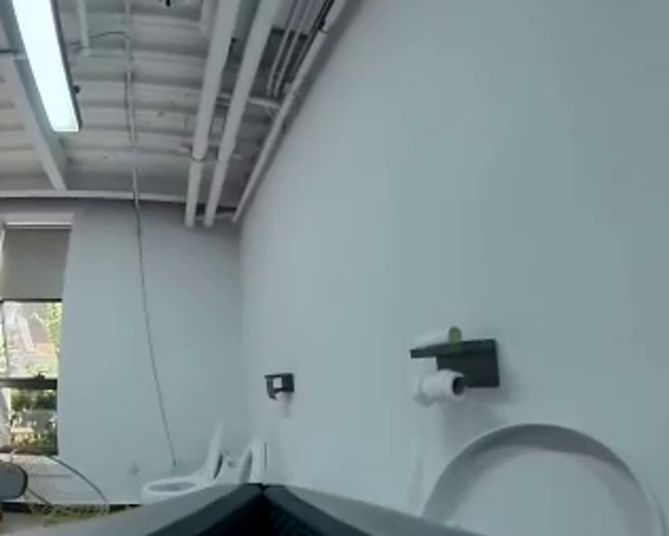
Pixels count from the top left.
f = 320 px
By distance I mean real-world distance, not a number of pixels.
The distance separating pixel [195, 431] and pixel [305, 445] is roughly 1.34 meters.
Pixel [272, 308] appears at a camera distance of 1.94 meters.
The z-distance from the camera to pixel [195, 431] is 2.15 meters.
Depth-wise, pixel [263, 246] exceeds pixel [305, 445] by 0.85 meters.
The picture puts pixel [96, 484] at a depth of 1.64 meters.
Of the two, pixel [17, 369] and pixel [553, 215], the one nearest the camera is pixel [553, 215].
